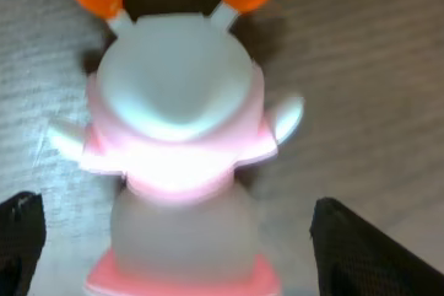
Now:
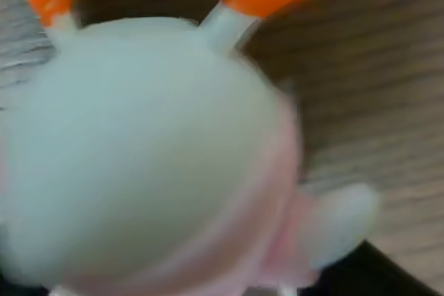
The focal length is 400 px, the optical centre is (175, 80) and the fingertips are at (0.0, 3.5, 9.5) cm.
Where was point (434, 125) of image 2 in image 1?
[326, 91]
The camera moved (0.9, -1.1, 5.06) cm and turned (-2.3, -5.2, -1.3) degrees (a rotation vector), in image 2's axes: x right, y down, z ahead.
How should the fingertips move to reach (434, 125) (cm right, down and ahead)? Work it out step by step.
Match in image 1: (326, 91)
Lens distortion: small
Corrected for the turn = (326, 91) rotated by (2.3, 5.2, 1.3) degrees = (369, 79)
Parallax in x = 369 - 434 = -65 px
Pixels from centre = 369 - 175 = 194 px
Depth = (focal length * move right - pixels from centre * move ahead) / parallax = (400 * 0.9 - 194 * 5.06) / (-65) = (360 - 981.64) / (-65) = -621.64 / (-65) = 9.6 cm
Right of the camera = (x - centre x) * depth / focal length = (434 - 175) * 9.6 / 400 = 6.2 cm
Down from the camera = (y - centre y) * depth / focal length = (125 - 80) * 9.6 / 400 = 1.1 cm
Offset = (right, down, depth) - fingertips = (6.2, 1.1, 9.6) - (0.0, 3.5, 9.5) = (6.2, -2.4, 0.1) cm
Between the fingers? no
